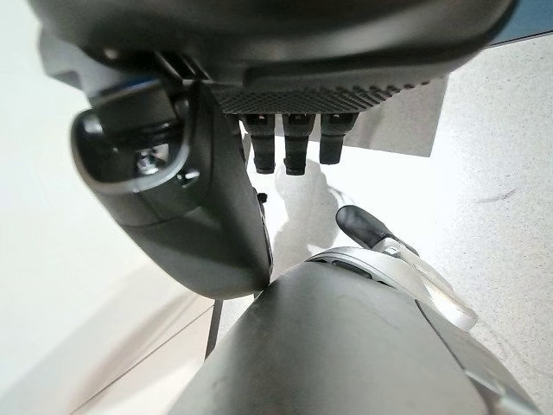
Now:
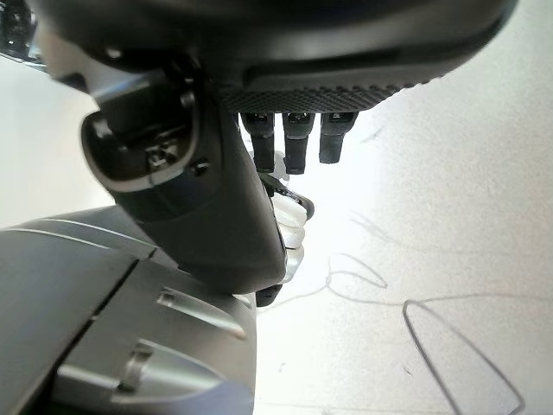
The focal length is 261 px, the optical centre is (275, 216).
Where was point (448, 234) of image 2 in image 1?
out of view
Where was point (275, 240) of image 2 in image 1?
moved
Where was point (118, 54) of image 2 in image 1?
on the gripper
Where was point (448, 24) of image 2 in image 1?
on the gripper
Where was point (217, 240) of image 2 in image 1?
on the gripper
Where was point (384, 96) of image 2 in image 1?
on the gripper
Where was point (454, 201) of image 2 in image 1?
out of view
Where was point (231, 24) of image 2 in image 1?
on the gripper
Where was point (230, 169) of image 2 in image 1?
on the gripper
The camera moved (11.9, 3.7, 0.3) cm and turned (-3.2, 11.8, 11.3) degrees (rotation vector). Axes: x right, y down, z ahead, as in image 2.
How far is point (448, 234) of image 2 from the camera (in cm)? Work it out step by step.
Same point in image 1: out of view, so can't triangulate
Depth ≈ 59.8 cm
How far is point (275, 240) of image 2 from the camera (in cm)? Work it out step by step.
Same point in image 1: it moved, so can't triangulate
Depth ≈ 9.2 cm
